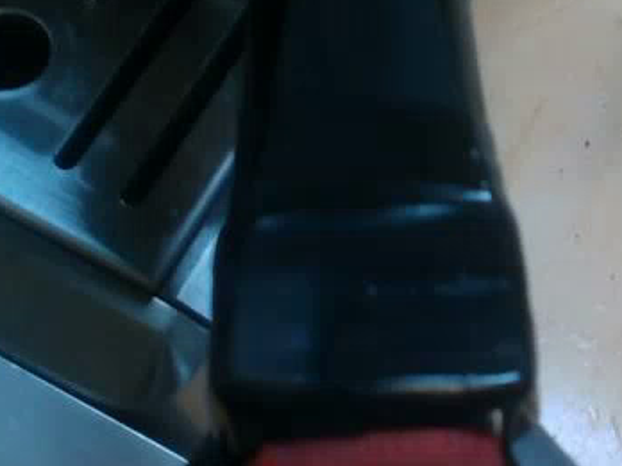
### How far would I have to move to get from the drip tray seen at (16, 49) to the spot at (235, 29) in a straight line? A rough figure will do.
5cm

### The spot at (277, 411) to the spot at (376, 111), how far? A rough figure will do.
3cm

### I want the one farther from the camera, the spot at (376, 111) or the drip tray seen at (16, 49).
the drip tray seen at (16, 49)

### How far from the camera would you say the spot at (235, 29) is? A rough figure will do.
23cm

### Distance from the spot at (326, 395) to the spot at (479, 236)? A rough figure will do.
2cm

### camera to the spot at (326, 395) distance pls
A rough figure will do.
9cm

